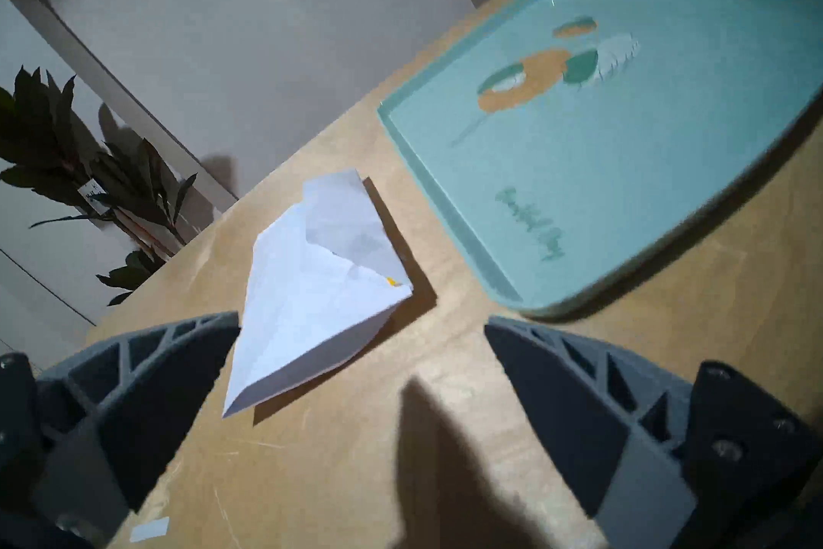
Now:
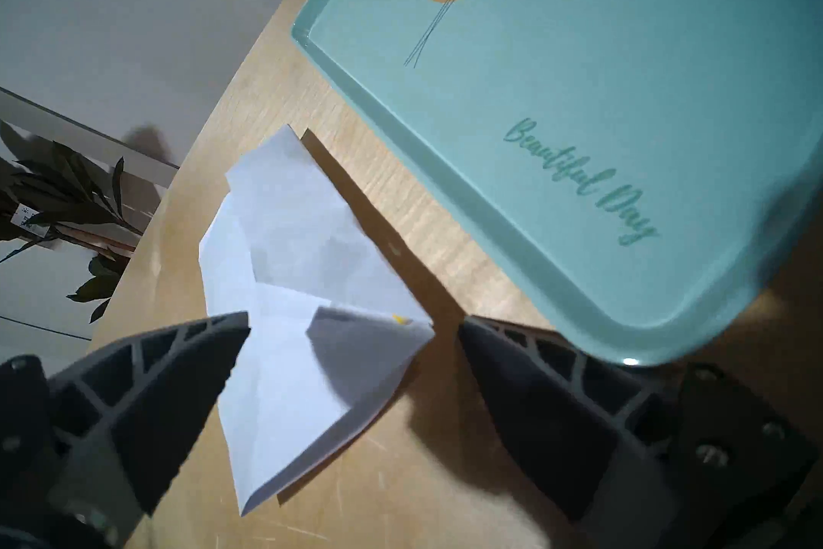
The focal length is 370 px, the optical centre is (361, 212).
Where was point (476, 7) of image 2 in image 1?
[506, 117]
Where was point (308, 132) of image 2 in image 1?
[368, 178]
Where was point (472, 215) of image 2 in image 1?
[457, 232]
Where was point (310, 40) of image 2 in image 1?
[389, 118]
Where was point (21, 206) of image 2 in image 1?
[92, 181]
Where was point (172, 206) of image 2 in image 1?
[235, 216]
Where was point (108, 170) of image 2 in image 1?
[179, 180]
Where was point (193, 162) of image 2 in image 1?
[264, 188]
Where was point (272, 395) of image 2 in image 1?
[288, 322]
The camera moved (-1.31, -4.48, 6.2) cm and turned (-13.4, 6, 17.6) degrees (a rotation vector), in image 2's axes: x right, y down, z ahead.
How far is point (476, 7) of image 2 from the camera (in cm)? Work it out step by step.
Match in image 1: (506, 117)
Lens distortion: too large to triangulate
Depth by eye ~ 16.5 cm
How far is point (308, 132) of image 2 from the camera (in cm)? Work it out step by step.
Match in image 1: (368, 178)
Lens distortion: small
Without the rotation = (368, 178) rotated by (13.4, -6, -17.6) degrees = (304, 94)
Disparity in y = 94 - 132 = -38 px
Pixels from centre = 94 - 212 = -118 px
Depth = (focal length * move down - pixels from centre * move ahead) / disparity = (370 * (-4.48) - (-118) * 6.2) / (-38) = (-1657.6 - (-731.6)) / (-38) = -926 / (-38) = 24.4 cm
